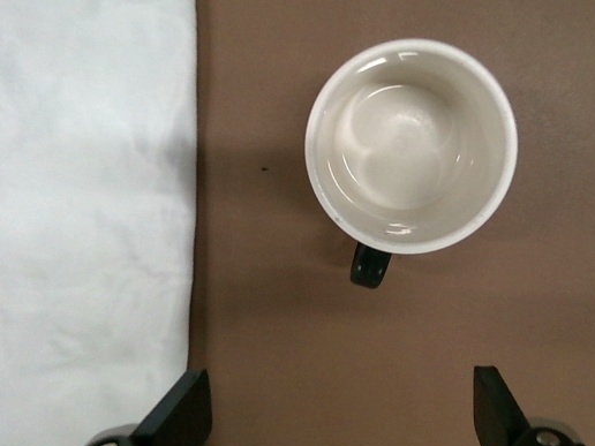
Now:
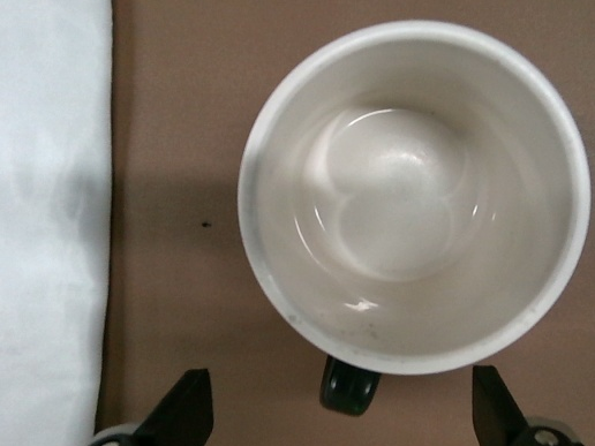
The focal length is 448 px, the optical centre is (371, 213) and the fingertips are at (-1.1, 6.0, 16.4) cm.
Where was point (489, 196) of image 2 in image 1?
[467, 148]
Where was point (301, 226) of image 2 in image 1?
[333, 170]
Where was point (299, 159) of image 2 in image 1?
[332, 122]
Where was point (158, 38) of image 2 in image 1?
[229, 33]
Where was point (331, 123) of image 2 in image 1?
[355, 95]
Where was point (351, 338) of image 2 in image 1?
[371, 233]
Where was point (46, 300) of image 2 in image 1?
[155, 222]
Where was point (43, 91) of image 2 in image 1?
[151, 73]
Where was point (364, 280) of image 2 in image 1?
[380, 208]
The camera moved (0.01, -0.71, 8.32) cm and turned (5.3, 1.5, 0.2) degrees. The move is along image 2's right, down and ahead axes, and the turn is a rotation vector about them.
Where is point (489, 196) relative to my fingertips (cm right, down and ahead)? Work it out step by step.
Match in image 1: (467, 148)
Lens distortion: small
Corrected for the turn = (467, 148) rotated by (-5.3, -1.5, -0.2) degrees = (454, 190)
Shift in x = 454 - 489 = -35 px
Pixels from centre = 454 - 371 = 83 px
Depth = (focal length × move right - pixels from centre × move ahead) / shift = (448 × 0.01 - 83 × 8.32) / (-35) = (4.48 - 690.56) / (-35) = -686.08 / (-35) = 19.6 cm
Right of the camera = (x - centre x) × depth / focal length = (489 - 371) × 19.6 / 448 = 5.2 cm
Down from the camera = (y - centre y) × depth / focal length = (196 - 213) × 19.6 / 448 = -0.7 cm
From the fingertips = (right, down, depth) - fingertips = (5.2, -0.7, 19.6) - (-1.1, 6.0, 16.4) = (6.3, -6.7, 3.2) cm
Is that point where the fingertips would close? no
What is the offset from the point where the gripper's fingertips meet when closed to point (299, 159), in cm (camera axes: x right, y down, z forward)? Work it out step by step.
Match in image 1: (332, 122)
Lens distortion: small
Corrected for the turn = (332, 122) rotated by (-5.3, -1.5, -0.2) degrees = (321, 164)
Shift in x = 321 - 299 = 22 px
Pixels from centre = 321 - 371 = -50 px
Depth = (focal length × move right - pixels from centre × move ahead) / shift = (448 × 0.01 - (-50) × 8.32) / 22 = (4.48 - (-416)) / 22 = 420.48 / 22 = 19.1 cm
Right of the camera = (x - centre x) × depth / focal length = (299 - 371) × 19.1 / 448 = -3.1 cm
Down from the camera = (y - centre y) × depth / focal length = (159 - 213) × 19.1 / 448 = -2.3 cm
From the fingertips = (right, down, depth) - fingertips = (-3.1, -2.3, 19.1) - (-1.1, 6.0, 16.4) = (-2.0, -8.3, 2.7) cm
Is that point where the fingertips would close? no
